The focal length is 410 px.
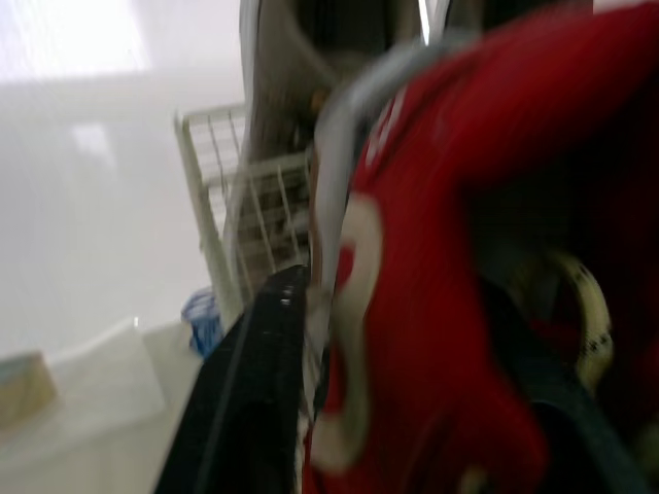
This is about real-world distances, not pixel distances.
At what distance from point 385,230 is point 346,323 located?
1.9cm

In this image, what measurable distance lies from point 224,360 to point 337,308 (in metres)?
0.023

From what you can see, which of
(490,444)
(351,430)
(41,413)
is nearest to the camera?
(490,444)

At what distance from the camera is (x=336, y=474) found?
3.18 inches

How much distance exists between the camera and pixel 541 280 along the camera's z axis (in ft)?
0.264

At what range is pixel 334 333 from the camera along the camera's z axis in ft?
0.261

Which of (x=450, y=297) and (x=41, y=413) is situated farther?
(x=41, y=413)

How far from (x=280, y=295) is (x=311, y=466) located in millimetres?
38

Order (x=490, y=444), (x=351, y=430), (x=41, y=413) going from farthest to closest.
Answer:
(x=41, y=413) > (x=351, y=430) > (x=490, y=444)

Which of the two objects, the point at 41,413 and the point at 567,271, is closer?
the point at 567,271

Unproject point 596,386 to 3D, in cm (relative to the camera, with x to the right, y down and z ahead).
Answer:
(4.4, 2.3, 6.7)

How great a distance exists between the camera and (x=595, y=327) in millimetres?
69

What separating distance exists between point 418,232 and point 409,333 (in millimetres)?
16

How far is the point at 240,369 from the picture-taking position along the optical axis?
0.065 m

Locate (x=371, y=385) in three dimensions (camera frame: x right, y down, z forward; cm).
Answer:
(0.7, 2.4, 7.0)

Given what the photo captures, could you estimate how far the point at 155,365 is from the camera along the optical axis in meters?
0.444

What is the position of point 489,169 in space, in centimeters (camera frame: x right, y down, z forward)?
(2.3, -1.2, 6.0)

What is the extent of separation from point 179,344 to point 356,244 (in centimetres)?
46.9

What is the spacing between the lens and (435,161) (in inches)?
2.43

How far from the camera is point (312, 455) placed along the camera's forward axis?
0.086m

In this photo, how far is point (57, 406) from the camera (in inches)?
15.86

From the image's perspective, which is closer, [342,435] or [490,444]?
[490,444]
